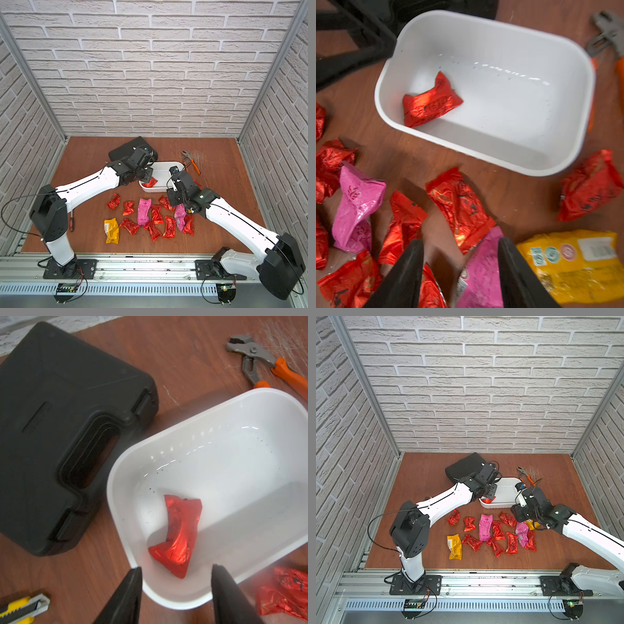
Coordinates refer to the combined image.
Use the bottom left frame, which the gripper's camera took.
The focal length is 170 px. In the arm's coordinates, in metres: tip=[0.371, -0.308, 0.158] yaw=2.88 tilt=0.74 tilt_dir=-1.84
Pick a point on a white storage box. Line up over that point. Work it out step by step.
White storage box: at (269, 481)
Where the gripper would land: (177, 547)
Offset right in the picture ≈ 0.134 m
Offset up in the picture ≈ 0.079 m
Picture right, in the arm's axes = (cos(yaw), sin(yaw)) = (cos(2.88), sin(2.88)) = (-0.966, 0.259)
Picture up, in the arm's axes = (-sin(yaw), cos(yaw)) = (-0.259, -0.966)
Move = offset right · picture right + offset up · picture up = 0.134 · (-0.966, 0.259) + 0.079 · (-0.259, -0.966) = (-0.150, -0.042) m
Target = tip + move = (0.371, -0.308) + (-0.150, -0.042) = (0.221, -0.350) m
Distance to move = √((-0.150)² + (-0.042)²) = 0.156 m
Lined up before moving (within 0.02 m)? 0.156 ≥ 0.02, so no
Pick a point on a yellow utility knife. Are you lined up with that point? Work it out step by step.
Yellow utility knife: at (15, 609)
Where the gripper would land: (177, 547)
Offset right in the picture ≈ -0.196 m
Offset up in the picture ≈ -0.069 m
Picture right, in the arm's axes = (cos(yaw), sin(yaw)) = (cos(2.88), sin(2.88)) = (-0.966, 0.259)
Picture up, in the arm's axes = (-sin(yaw), cos(yaw)) = (-0.259, -0.966)
Move = offset right · picture right + offset up · picture up = -0.196 · (-0.966, 0.259) + (-0.069) · (-0.259, -0.966) = (0.207, 0.016) m
Target = tip + move = (0.371, -0.308) + (0.207, 0.016) = (0.578, -0.292) m
Distance to move = √(0.207² + 0.016²) = 0.208 m
Lined up (within 0.02 m)? 0.208 ≥ 0.02, so no
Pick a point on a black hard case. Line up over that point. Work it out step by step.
Black hard case: at (36, 436)
Where the gripper would land: (177, 547)
Offset right in the picture ≈ -0.165 m
Offset up in the picture ≈ 0.116 m
Picture right, in the arm's axes = (cos(yaw), sin(yaw)) = (cos(2.88), sin(2.88)) = (-0.966, 0.259)
Picture up, in the arm's axes = (-sin(yaw), cos(yaw)) = (-0.259, -0.966)
Move = offset right · picture right + offset up · picture up = -0.165 · (-0.966, 0.259) + 0.116 · (-0.259, -0.966) = (0.129, -0.155) m
Target = tip + move = (0.371, -0.308) + (0.129, -0.155) = (0.500, -0.463) m
Distance to move = √(0.129² + (-0.155)²) = 0.202 m
Lined up before moving (within 0.02 m)? 0.202 ≥ 0.02, so no
